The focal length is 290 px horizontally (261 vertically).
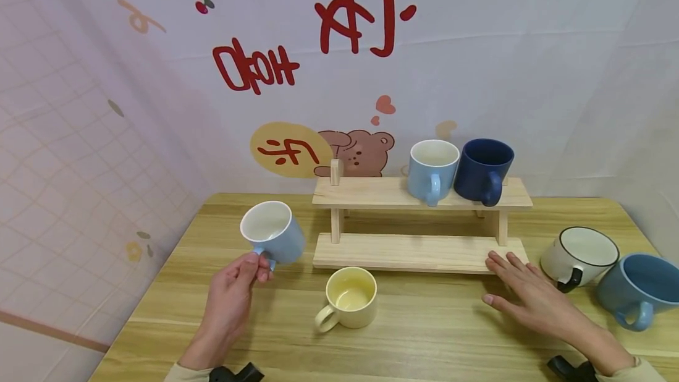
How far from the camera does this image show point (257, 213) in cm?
45.5

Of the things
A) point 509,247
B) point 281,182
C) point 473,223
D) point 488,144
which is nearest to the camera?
point 488,144

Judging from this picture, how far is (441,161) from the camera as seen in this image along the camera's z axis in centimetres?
48.0

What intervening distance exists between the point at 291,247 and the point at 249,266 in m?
0.083

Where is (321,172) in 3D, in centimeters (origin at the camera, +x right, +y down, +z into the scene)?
(-4.1, -4.8, 67.9)

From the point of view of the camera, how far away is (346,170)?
669mm

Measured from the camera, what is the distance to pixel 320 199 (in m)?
0.543

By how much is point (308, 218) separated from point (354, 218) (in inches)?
4.33

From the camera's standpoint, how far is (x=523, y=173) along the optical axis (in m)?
0.621

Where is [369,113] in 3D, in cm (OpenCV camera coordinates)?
(5.7, -16.4, 54.8)

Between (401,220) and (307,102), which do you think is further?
(401,220)

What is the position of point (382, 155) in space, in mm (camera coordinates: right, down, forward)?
(95, -86, 627)

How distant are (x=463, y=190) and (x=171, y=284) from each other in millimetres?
603

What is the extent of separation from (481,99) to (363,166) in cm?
28.0

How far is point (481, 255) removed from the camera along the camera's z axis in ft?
1.691

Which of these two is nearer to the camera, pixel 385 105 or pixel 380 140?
pixel 385 105

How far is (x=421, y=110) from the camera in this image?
54.2 centimetres

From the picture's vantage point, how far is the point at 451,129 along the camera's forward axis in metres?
0.567

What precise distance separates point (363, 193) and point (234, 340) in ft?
1.051

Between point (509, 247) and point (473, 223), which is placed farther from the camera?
point (473, 223)

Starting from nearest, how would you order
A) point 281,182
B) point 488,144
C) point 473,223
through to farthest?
1. point 488,144
2. point 473,223
3. point 281,182

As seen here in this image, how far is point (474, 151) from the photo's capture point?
458 mm

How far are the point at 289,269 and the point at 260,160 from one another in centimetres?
27.7
